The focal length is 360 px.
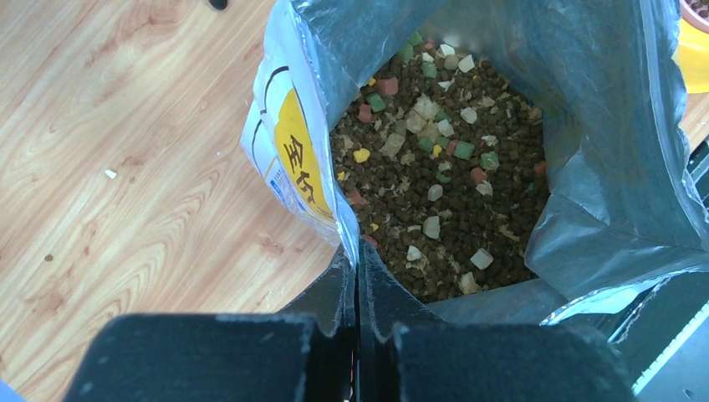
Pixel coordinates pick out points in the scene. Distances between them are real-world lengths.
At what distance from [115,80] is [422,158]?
0.353 metres

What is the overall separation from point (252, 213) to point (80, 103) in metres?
0.229

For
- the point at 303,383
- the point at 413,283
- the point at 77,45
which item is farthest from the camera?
the point at 77,45

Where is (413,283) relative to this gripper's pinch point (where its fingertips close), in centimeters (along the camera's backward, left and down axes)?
(-16.2, -4.7, 5.1)

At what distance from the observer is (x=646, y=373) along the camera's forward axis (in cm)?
40.1

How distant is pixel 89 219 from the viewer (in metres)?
0.404

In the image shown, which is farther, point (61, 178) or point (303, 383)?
point (61, 178)

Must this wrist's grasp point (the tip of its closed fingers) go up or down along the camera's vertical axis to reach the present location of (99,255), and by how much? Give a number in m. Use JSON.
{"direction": "down", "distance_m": 0.040}

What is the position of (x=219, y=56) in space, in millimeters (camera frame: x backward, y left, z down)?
(-399, 157, -164)

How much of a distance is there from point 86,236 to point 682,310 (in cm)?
67.5

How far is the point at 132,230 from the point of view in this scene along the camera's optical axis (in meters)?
0.404

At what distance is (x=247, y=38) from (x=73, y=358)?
0.414 m

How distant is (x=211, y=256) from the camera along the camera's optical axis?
405mm

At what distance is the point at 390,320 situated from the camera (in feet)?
0.245

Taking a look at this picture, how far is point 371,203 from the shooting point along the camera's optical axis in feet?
1.054

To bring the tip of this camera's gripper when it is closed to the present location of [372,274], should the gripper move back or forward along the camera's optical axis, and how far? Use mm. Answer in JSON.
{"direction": "back", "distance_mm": 44}

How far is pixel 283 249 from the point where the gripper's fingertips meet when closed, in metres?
0.270

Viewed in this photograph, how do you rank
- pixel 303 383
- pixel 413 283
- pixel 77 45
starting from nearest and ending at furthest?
pixel 303 383 → pixel 413 283 → pixel 77 45

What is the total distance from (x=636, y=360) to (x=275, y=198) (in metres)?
0.443

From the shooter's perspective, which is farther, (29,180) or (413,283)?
(29,180)

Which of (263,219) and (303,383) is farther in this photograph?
(263,219)

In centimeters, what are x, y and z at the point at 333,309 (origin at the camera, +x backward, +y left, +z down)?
(-8.0, 0.6, 2.3)

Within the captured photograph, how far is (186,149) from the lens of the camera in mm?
402

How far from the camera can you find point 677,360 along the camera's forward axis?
40.1cm

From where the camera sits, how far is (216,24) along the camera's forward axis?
1.305 ft

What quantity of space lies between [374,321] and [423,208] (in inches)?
9.76

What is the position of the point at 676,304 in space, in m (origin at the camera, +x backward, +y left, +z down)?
(-0.399, -0.353, 0.112)
